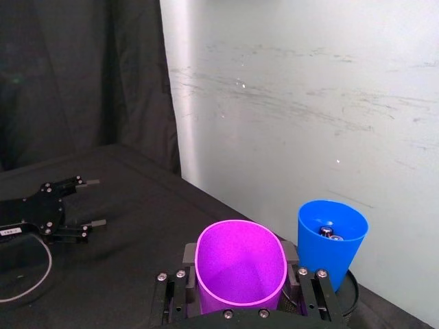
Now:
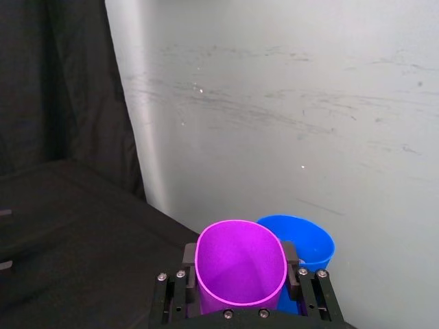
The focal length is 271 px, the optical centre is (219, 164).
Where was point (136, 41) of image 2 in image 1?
[183, 37]
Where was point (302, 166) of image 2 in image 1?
[337, 160]
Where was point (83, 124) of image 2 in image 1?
[132, 112]
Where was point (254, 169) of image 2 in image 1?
[290, 161]
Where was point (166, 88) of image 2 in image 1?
[209, 82]
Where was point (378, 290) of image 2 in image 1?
[405, 281]
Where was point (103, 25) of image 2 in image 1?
[156, 23]
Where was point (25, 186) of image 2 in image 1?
[87, 165]
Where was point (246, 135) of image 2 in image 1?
[285, 129]
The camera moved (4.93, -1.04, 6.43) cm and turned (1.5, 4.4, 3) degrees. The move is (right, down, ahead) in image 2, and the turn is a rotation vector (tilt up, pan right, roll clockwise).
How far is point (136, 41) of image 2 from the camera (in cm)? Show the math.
Match in image 1: (183, 37)
Lens distortion: small
With the camera's turn undone = (183, 37) rotated by (-1.5, -4.4, -3) degrees = (156, 46)
Shift in x = 156 - 136 = 20 px
Pixels from centre = 156 - 219 = -63 px
Depth = (focal length · move right - pixels from centre · move ahead) / shift = (271 · 4.93 - (-63) · 6.43) / 20 = (1336.03 - (-405.09)) / 20 = 1741.12 / 20 = 87.1 cm
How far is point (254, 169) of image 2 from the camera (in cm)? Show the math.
Match in image 1: (290, 161)
Lens distortion: small
With the camera's turn undone = (290, 161) rotated by (-1.5, -4.4, -3) degrees = (268, 165)
Shift in x = 268 - 254 = 14 px
Pixels from centre = 268 - 219 = 49 px
Depth = (focal length · move right - pixels from centre · move ahead) / shift = (271 · 4.93 - 49 · 6.43) / 14 = (1336.03 - 315.07) / 14 = 1020.96 / 14 = 72.9 cm
